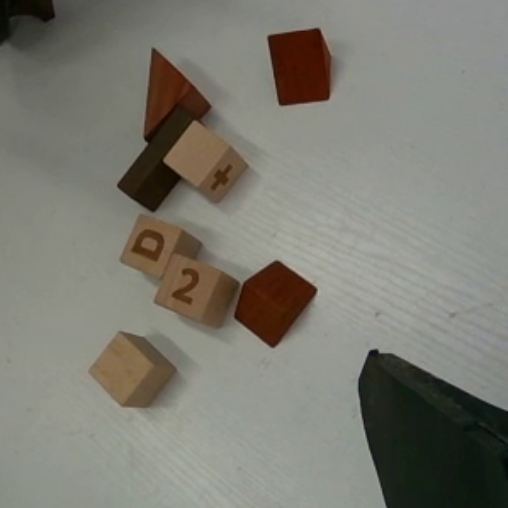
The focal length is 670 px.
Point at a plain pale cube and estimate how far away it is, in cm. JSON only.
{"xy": [133, 371], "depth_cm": 36.0}
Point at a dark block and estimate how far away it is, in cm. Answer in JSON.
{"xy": [146, 177], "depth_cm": 38.2}
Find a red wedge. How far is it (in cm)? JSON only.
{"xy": [165, 89], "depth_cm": 38.8}
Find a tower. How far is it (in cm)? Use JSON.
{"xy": [182, 138], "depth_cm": 37.7}
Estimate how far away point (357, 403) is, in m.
0.336
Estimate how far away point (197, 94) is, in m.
0.390
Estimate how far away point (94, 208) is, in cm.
42.7
